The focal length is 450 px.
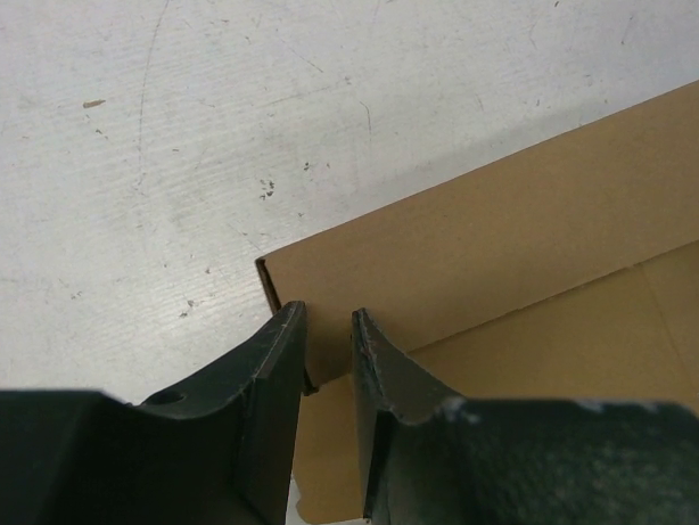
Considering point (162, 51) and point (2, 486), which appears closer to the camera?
point (2, 486)

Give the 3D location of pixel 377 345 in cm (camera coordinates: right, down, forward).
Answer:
(0.7, 2.0, 10.6)

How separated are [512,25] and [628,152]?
6.04 inches

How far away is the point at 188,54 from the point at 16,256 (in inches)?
5.88

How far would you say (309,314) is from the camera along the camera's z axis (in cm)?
16.1

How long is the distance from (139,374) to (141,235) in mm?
75

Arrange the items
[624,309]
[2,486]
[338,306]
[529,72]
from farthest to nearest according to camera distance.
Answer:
[529,72], [624,309], [338,306], [2,486]

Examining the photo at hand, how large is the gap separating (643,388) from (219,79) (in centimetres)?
29.9

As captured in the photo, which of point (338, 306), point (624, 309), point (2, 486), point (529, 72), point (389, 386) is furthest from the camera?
point (529, 72)

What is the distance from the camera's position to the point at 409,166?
0.260 metres

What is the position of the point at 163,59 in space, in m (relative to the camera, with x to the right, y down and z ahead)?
(-0.109, -0.119, 0.259)

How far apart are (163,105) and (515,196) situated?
202mm

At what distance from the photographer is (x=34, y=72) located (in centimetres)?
25.3

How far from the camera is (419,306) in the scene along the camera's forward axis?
0.164m

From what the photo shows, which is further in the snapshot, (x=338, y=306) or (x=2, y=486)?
(x=338, y=306)

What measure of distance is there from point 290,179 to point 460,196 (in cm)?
11.6

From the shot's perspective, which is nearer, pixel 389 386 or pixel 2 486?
pixel 2 486

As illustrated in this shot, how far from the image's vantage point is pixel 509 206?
169 mm

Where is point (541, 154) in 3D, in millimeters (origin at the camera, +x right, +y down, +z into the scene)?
(72, -40, 168)

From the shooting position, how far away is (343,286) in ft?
0.536

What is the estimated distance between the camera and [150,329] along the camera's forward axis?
239mm

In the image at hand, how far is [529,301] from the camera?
0.549 feet

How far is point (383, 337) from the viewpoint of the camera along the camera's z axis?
0.113 metres
